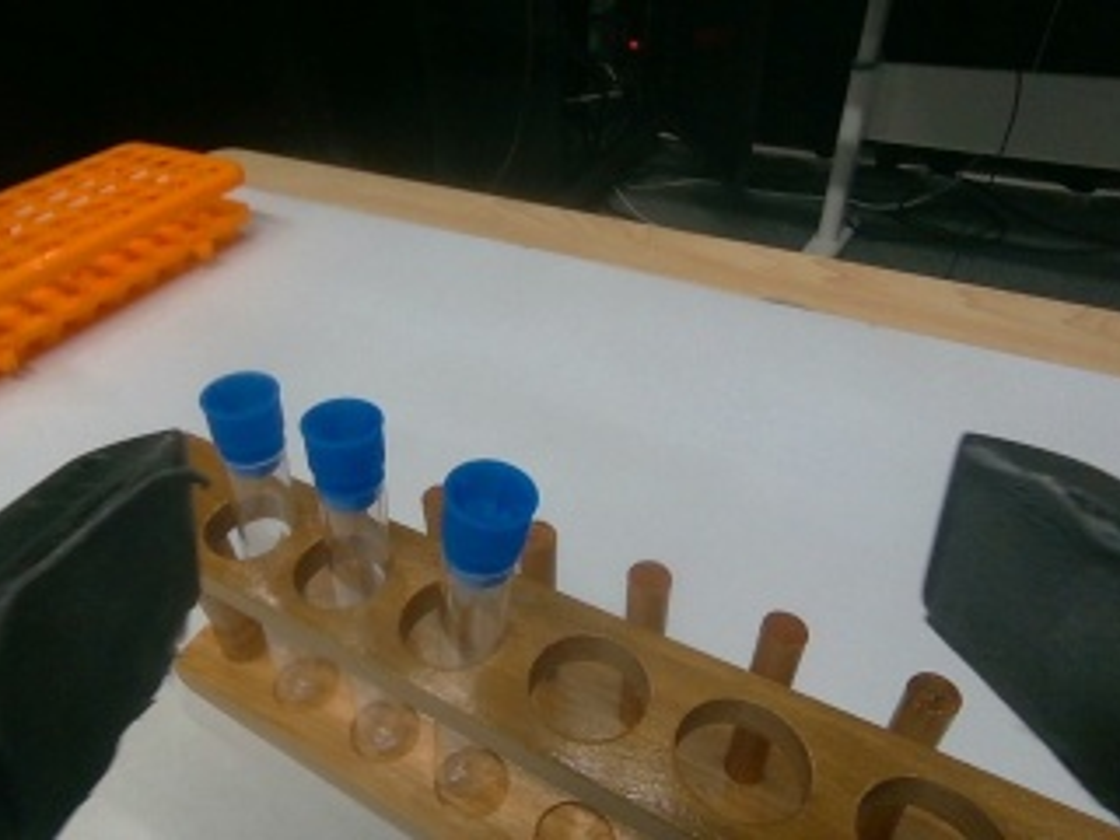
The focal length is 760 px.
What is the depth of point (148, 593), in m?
0.08
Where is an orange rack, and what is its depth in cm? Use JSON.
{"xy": [1, 274], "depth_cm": 39.0}
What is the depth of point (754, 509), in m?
0.29
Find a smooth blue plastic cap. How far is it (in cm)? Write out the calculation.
Pixel: (243, 393)
Opposite edges: (241, 372), (241, 470)
Size in the image = 470 - 372 = 98 px
Physical size ≈ 2.1 cm
Distance = focal length × physical size / size in the image = 760 × 2.1 / 98 = 16.3 cm
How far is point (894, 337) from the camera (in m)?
0.36
